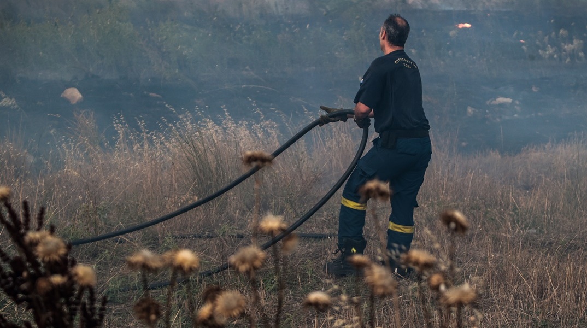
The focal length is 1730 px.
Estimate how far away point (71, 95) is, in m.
26.021
